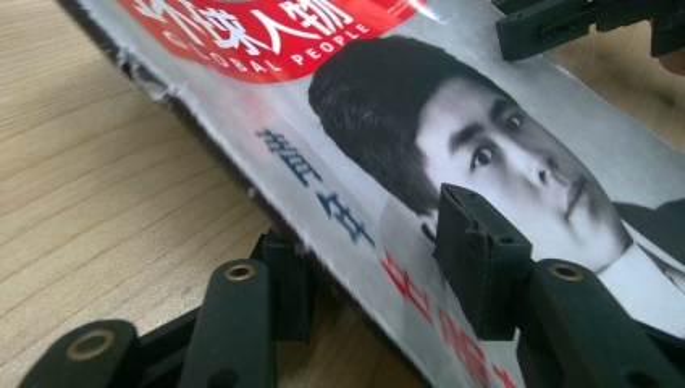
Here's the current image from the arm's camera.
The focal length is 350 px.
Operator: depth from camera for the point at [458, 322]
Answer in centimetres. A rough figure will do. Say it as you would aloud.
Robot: Nine centimetres.
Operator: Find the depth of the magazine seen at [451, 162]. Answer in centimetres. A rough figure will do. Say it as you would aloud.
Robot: Thirteen centimetres.
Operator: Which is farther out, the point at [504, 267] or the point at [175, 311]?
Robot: The point at [175, 311].
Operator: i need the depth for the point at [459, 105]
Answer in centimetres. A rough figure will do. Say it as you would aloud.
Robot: Sixteen centimetres.
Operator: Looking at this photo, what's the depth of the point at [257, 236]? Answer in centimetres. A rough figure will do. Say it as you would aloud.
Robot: Eleven centimetres.
